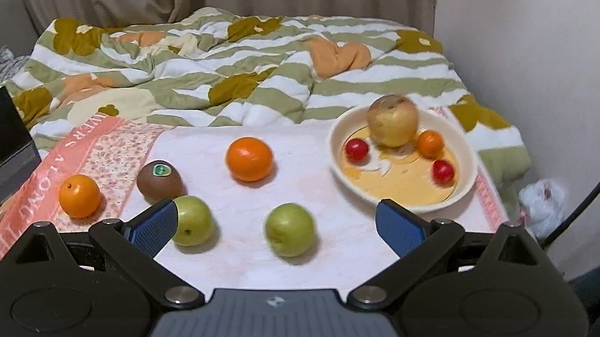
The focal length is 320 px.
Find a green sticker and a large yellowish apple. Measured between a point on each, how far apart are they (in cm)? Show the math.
Green sticker: at (161, 171), depth ~ 36.4 cm
Large yellowish apple: at (391, 120), depth ~ 38.3 cm
Offset in the image plane ~ 28.8 cm
Depth offset = 38.3 - 36.4 = 1.9 cm
Distance = sqrt(offset in the image plane**2 + depth offset**2) = sqrt(28.8**2 + 1.9**2) = 28.9 cm
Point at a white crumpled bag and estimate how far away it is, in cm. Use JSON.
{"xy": [544, 201], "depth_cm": 58.0}
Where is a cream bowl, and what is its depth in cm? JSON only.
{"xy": [465, 181], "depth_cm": 33.3}
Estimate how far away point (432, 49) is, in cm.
106.8
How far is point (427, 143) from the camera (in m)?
0.39
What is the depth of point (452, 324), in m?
0.04
